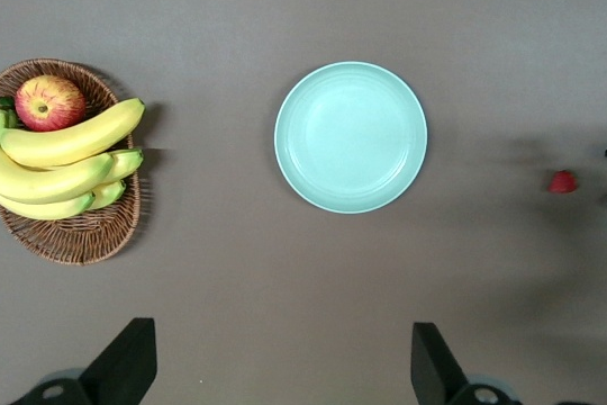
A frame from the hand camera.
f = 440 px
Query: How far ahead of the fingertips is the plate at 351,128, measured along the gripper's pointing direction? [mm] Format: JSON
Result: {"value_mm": 428}
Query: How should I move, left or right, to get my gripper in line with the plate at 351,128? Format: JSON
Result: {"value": "right"}
